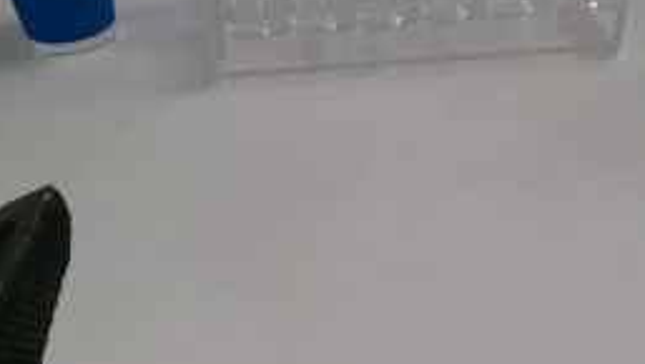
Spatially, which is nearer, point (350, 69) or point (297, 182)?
point (297, 182)

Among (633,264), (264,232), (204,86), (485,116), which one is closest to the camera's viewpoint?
(633,264)

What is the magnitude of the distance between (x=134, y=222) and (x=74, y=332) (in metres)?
0.07

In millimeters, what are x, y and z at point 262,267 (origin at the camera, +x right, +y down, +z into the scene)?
(-26, 37, 343)

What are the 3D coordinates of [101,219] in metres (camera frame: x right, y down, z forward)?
(-0.104, 0.018, 0.377)

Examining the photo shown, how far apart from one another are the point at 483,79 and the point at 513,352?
20.2cm

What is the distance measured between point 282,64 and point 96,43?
0.421 ft

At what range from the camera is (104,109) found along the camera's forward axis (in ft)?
1.51

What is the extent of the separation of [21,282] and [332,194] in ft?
0.93

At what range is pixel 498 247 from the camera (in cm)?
34.5

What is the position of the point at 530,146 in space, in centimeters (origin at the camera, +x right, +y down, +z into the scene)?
(10.2, -1.7, 40.3)

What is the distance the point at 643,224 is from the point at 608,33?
155 millimetres

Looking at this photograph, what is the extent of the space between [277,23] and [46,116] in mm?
140

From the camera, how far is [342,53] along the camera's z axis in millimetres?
476

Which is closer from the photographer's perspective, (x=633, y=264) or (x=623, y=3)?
(x=633, y=264)

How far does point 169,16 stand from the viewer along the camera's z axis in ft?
1.81

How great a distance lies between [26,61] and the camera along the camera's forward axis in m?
0.51

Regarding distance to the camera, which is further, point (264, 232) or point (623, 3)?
point (623, 3)

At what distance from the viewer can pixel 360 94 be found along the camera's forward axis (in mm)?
454

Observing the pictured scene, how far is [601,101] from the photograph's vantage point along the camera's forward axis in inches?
16.99

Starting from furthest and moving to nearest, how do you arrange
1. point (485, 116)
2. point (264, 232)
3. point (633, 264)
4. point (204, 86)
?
point (204, 86) → point (485, 116) → point (264, 232) → point (633, 264)

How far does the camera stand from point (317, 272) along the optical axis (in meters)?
0.34

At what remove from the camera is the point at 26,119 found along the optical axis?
0.46m
